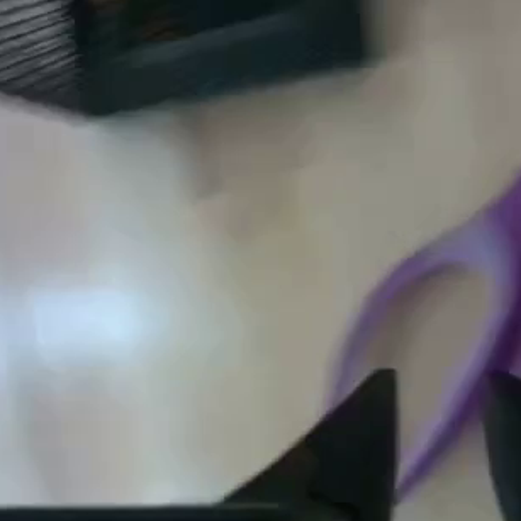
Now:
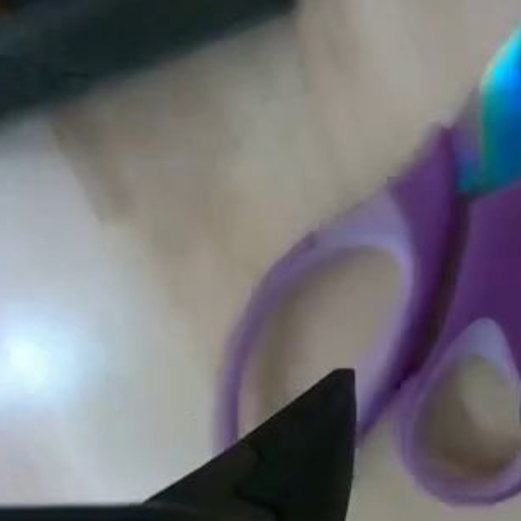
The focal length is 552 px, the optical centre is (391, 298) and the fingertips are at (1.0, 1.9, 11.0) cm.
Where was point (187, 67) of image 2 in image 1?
[282, 93]
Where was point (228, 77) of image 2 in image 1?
[315, 105]
